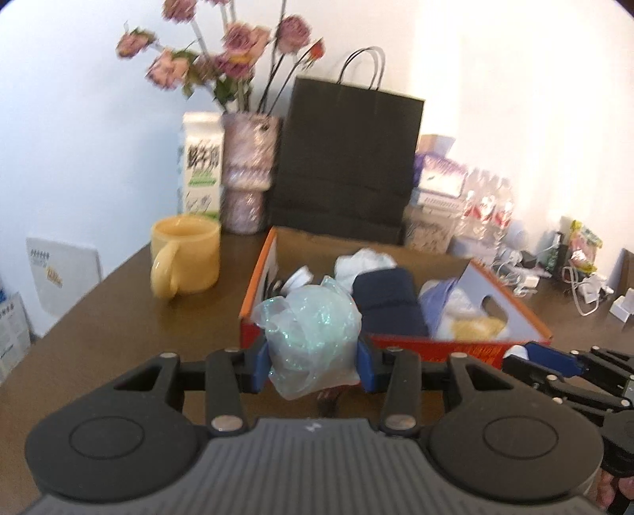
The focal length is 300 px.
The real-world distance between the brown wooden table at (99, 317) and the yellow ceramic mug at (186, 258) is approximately 13 cm.
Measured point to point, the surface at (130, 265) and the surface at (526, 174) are 93 cm apart.
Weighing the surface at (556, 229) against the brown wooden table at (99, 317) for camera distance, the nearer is the brown wooden table at (99, 317).
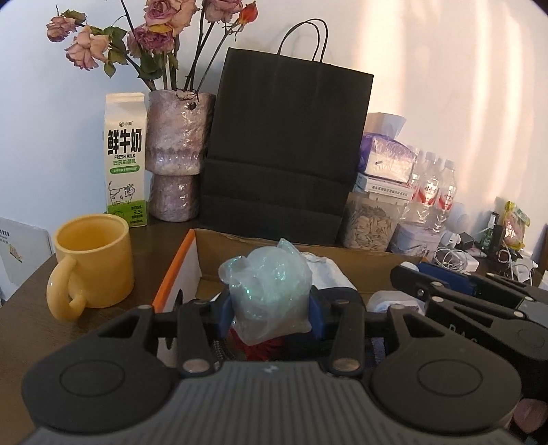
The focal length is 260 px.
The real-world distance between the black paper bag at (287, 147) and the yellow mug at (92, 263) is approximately 34 cm.
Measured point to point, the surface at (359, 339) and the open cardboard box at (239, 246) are 25 cm apart.
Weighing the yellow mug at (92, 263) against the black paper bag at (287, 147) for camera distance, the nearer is the yellow mug.
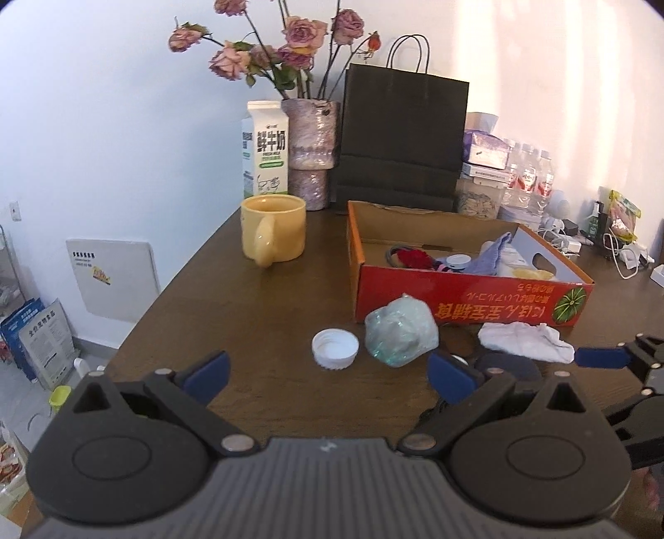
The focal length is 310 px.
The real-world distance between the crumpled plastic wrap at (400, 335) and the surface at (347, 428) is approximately 9 cm.
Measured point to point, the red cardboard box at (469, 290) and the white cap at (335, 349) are 15 cm apart.
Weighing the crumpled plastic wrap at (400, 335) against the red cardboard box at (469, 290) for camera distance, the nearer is the crumpled plastic wrap.
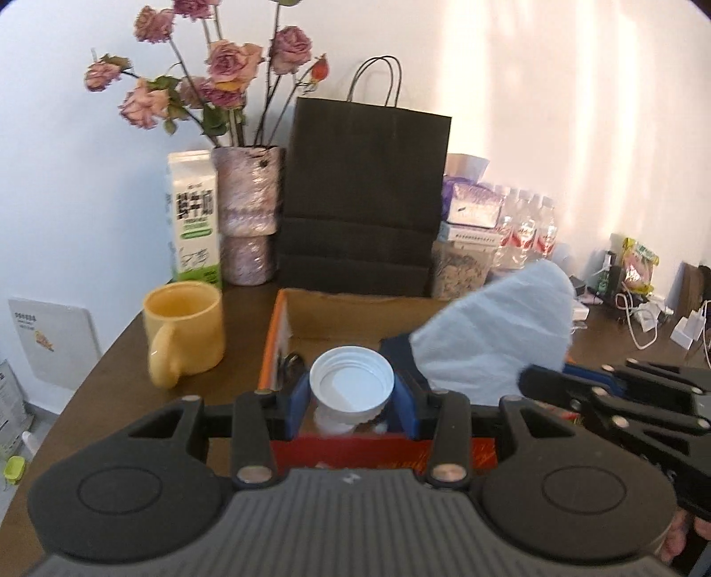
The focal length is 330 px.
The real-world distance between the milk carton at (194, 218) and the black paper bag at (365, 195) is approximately 27 cm.
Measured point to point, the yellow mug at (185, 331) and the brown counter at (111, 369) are 13 cm apart.
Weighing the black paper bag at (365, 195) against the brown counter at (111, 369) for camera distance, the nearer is the brown counter.
